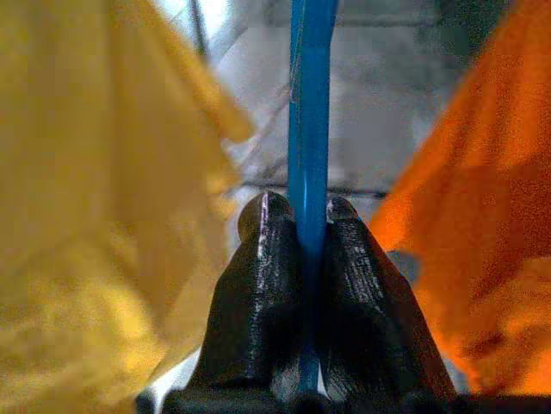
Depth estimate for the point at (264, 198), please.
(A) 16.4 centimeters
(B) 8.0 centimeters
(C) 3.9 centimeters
B
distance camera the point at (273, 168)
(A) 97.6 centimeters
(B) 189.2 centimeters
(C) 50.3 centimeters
A
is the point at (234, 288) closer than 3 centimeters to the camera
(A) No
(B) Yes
A
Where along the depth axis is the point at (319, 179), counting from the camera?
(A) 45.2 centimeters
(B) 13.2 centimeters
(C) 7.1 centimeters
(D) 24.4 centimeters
C
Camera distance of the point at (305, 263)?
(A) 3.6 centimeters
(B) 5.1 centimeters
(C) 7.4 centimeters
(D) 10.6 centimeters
C
